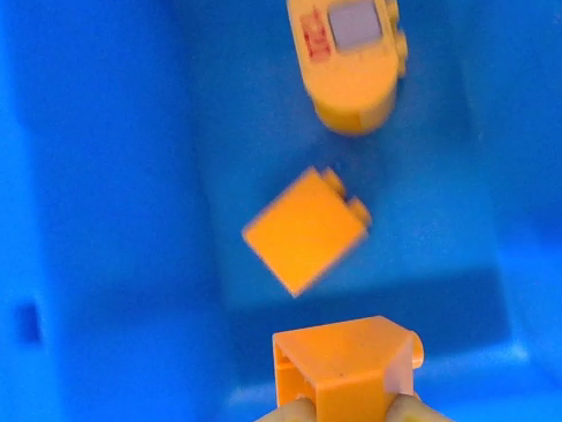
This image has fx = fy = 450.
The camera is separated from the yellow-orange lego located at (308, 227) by 174 mm.
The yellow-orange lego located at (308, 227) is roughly 40 mm across.
